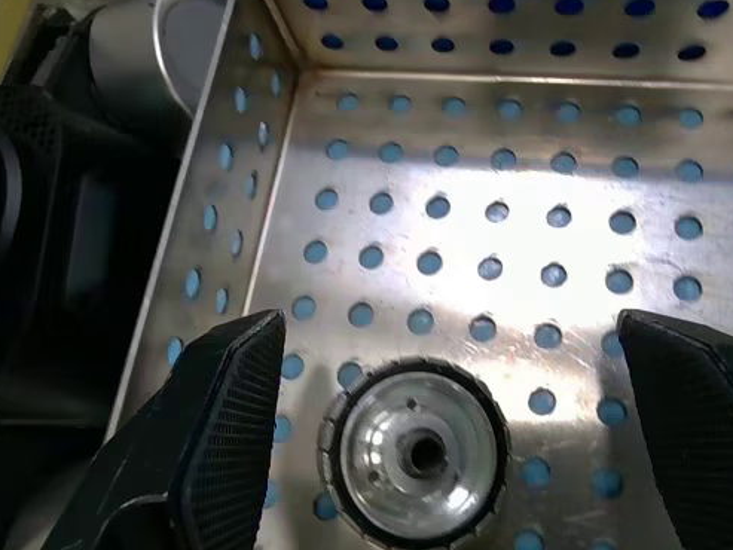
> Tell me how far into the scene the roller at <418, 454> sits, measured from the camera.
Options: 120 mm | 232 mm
120 mm
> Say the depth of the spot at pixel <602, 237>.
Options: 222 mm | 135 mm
135 mm
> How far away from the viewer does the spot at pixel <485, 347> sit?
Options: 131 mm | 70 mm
131 mm
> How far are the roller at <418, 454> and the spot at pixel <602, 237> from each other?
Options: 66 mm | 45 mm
66 mm
